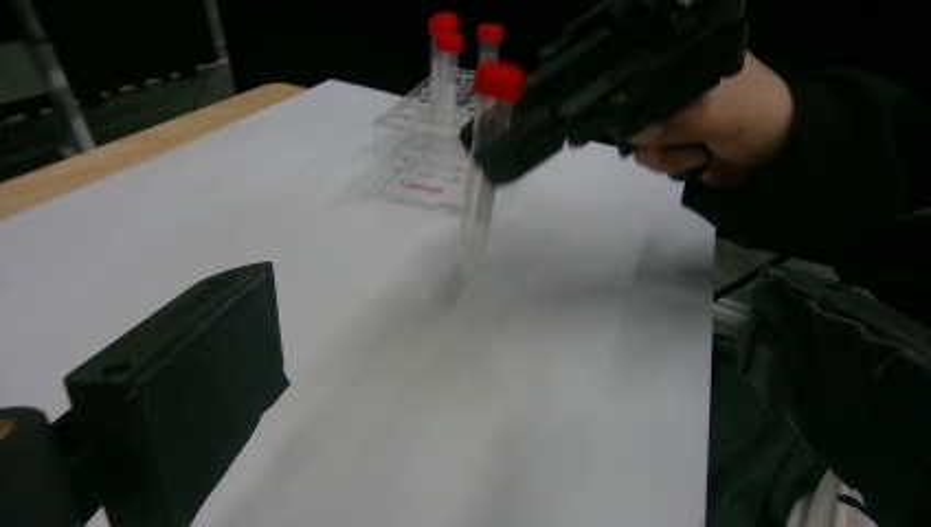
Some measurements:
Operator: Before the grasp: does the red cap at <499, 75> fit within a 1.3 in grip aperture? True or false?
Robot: true
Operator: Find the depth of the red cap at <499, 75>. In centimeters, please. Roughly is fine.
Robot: approximately 21 cm
